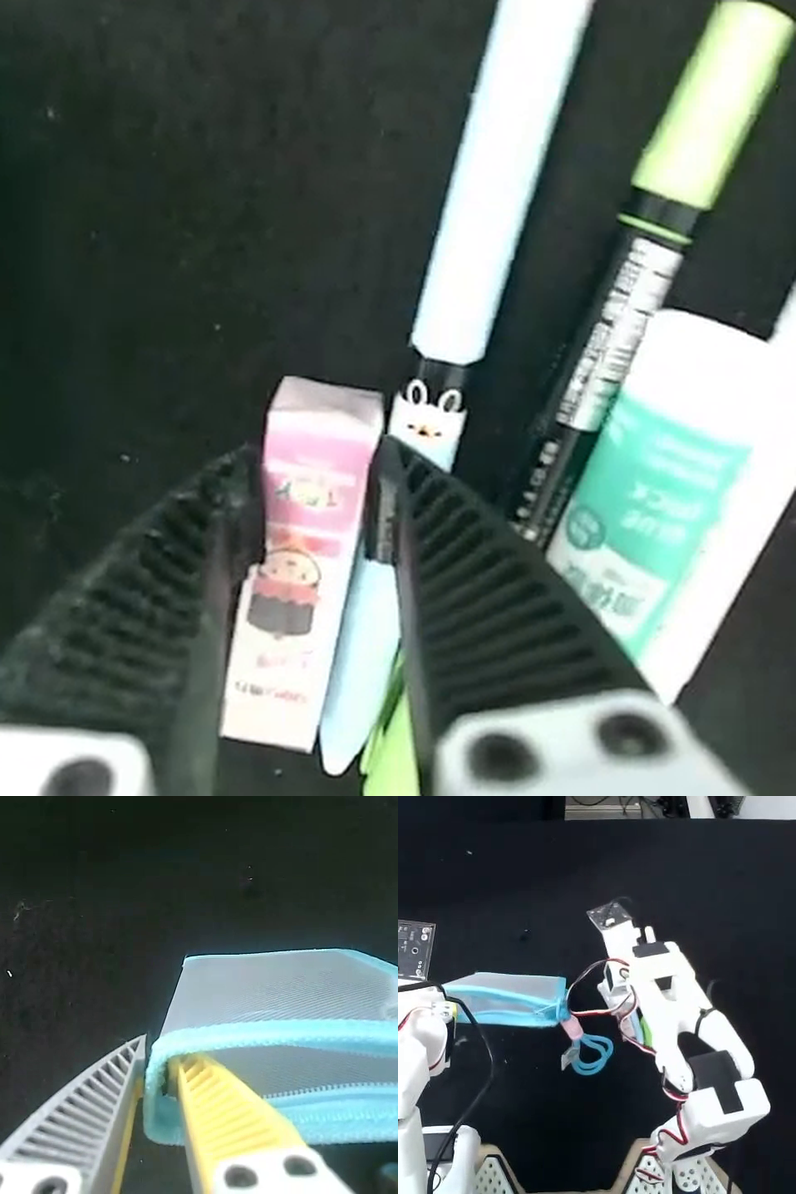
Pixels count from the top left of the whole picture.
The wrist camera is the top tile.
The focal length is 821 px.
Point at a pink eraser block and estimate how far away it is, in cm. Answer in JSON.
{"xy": [300, 558], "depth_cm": 13.2}
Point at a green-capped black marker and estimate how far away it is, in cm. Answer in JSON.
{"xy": [660, 251], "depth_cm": 11.9}
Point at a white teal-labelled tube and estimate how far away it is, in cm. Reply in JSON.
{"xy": [657, 487], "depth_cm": 12.0}
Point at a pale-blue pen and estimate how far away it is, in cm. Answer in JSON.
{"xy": [500, 177], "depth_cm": 11.6}
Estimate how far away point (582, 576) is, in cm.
12.8
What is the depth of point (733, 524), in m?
0.129
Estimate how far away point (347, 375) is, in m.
0.132
